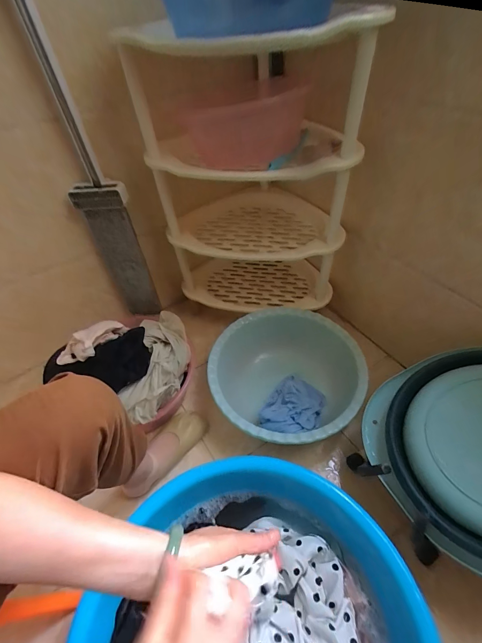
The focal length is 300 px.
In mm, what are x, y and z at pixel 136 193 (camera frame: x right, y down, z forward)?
(-264, -323, 786)

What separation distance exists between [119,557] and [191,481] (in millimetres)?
276

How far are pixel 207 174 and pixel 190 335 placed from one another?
52.7 centimetres

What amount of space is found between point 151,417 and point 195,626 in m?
0.45

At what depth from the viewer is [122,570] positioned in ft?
0.86

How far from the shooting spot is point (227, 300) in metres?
0.97

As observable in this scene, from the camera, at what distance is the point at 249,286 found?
1001 mm

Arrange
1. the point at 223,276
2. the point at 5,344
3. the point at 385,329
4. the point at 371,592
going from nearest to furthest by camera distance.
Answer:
1. the point at 371,592
2. the point at 5,344
3. the point at 385,329
4. the point at 223,276

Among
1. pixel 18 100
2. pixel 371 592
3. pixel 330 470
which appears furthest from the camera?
pixel 330 470

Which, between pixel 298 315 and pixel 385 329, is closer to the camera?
pixel 298 315

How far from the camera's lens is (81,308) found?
34.42 inches

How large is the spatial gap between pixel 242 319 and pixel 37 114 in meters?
0.60

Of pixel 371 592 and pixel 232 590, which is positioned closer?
pixel 232 590

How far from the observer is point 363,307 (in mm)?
1006

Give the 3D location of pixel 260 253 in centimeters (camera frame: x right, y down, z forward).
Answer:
(4.9, -17.2, 78.0)

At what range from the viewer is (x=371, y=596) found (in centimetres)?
46.6

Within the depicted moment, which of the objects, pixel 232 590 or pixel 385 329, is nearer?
pixel 232 590

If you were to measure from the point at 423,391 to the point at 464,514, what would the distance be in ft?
0.66

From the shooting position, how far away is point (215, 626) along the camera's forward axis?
0.21 m

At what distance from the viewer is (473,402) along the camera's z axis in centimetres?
51.1

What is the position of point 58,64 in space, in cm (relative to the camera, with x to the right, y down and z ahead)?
(-32.7, -45.9, 56.7)

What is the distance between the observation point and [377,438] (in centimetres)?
58.4

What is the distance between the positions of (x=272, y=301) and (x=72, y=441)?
28.21 inches
